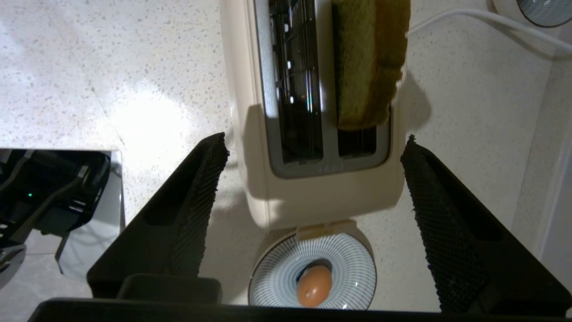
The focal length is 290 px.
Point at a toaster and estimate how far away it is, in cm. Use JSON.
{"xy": [322, 172], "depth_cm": 20.3}
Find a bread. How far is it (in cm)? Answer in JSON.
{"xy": [370, 20], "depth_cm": 15.4}
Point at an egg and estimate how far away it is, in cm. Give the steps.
Position in the image: (314, 283)
Endpoints: (297, 286), (331, 286)
Size in pixels = 331 - 297 = 34 px
Actual size ≈ 4.6 cm
Depth = focal length × actual size / size in pixels = 290 × 4.6 / 34 = 39.2 cm
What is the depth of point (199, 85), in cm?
32.9
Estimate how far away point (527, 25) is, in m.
0.408
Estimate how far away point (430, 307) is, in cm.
48.4
